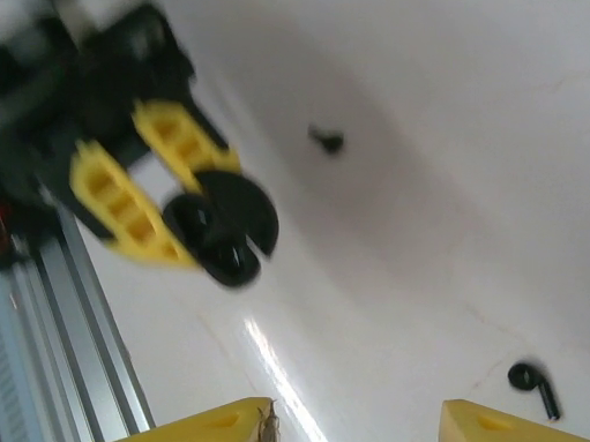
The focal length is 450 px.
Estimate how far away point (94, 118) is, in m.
0.19
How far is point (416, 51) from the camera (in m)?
0.33
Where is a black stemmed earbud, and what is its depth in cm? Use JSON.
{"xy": [527, 375], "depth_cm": 23.5}
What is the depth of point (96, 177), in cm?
18.0
